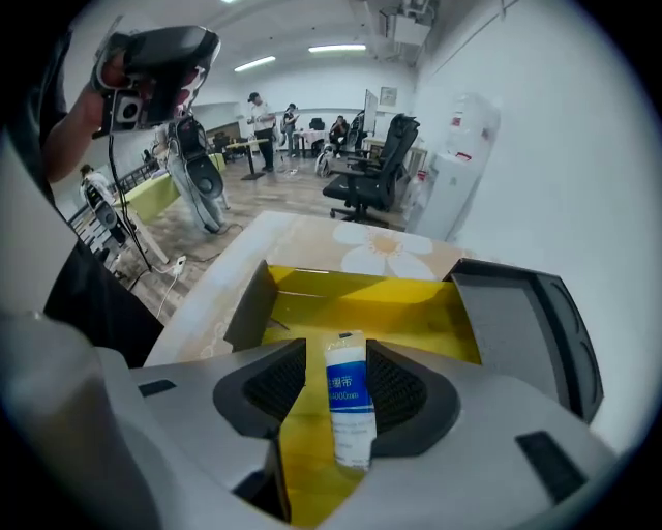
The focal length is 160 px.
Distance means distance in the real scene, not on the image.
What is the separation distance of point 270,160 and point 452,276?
13.399ft

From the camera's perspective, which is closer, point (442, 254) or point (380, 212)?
point (442, 254)

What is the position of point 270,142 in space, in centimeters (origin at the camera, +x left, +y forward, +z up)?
(130.4, 277.1, 265.7)

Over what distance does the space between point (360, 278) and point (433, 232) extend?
1322 mm

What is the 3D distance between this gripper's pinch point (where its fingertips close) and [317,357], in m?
0.045

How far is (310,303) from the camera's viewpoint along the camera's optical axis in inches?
6.77

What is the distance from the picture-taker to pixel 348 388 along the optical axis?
0.303ft

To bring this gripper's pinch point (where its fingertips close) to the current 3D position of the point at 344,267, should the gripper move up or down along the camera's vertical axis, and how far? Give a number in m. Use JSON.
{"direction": "up", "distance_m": 0.049}

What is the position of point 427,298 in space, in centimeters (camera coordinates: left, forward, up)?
(-11.1, 16.1, -3.9)

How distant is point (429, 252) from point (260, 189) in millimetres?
2796

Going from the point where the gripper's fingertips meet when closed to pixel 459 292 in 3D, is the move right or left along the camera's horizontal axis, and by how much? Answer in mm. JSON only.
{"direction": "right", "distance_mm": 125}

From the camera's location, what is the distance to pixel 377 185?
4.325ft

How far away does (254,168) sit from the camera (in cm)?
323.0

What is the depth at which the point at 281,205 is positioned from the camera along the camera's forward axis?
6.516 feet

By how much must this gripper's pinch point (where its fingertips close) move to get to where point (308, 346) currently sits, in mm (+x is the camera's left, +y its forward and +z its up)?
(14, 35, -26)

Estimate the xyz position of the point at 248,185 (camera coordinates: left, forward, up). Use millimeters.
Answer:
(1491, 2494, 1439)

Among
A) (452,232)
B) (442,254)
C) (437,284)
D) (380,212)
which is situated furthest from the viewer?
(380,212)

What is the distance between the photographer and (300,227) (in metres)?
0.274

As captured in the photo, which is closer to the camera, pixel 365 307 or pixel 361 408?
pixel 361 408

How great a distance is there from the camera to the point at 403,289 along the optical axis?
156 millimetres

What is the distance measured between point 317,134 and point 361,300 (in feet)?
16.296

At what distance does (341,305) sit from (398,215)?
1.997 metres

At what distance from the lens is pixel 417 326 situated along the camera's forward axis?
6.04 inches

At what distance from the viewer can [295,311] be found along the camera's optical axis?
16.5 centimetres

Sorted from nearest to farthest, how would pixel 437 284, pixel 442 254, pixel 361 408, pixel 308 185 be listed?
1. pixel 361 408
2. pixel 437 284
3. pixel 442 254
4. pixel 308 185

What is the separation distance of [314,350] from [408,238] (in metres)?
0.238

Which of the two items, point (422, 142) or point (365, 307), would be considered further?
point (422, 142)
